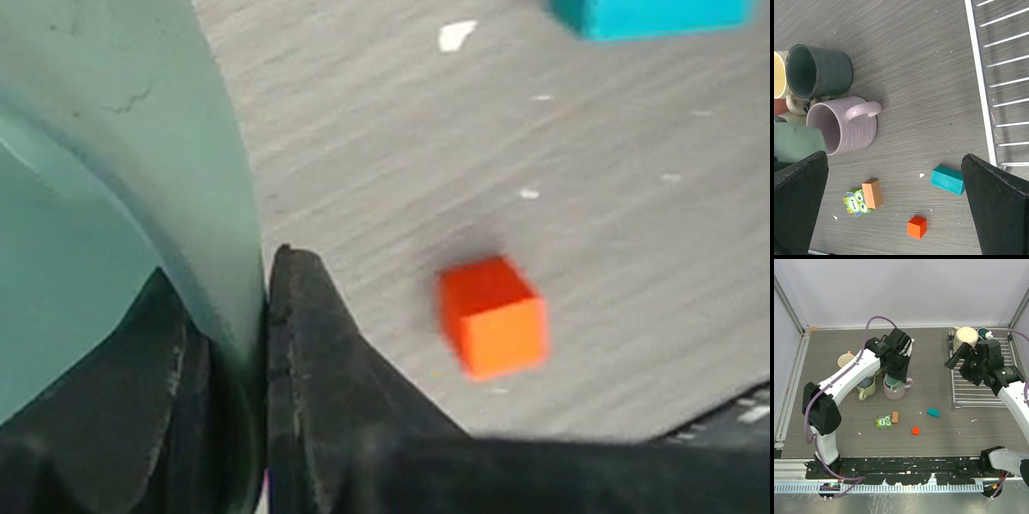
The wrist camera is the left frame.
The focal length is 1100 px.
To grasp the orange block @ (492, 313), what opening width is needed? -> 3.3 cm
